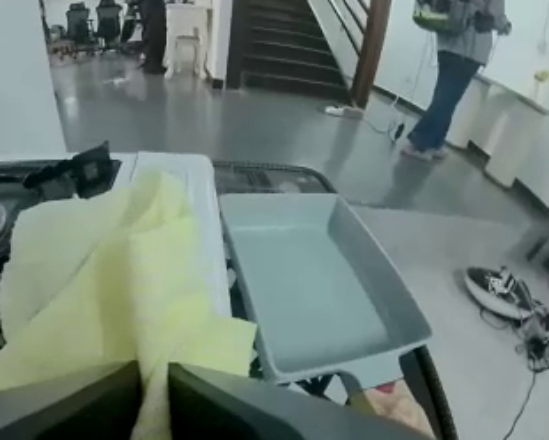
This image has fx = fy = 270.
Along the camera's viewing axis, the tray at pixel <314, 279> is 28.6cm out.
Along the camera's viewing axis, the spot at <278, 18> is 296.4cm out.
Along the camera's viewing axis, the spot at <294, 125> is 216.1cm out.
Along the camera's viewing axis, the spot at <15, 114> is 48.1cm out.
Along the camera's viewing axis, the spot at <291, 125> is 214.0cm out.
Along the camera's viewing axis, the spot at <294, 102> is 255.2cm out.
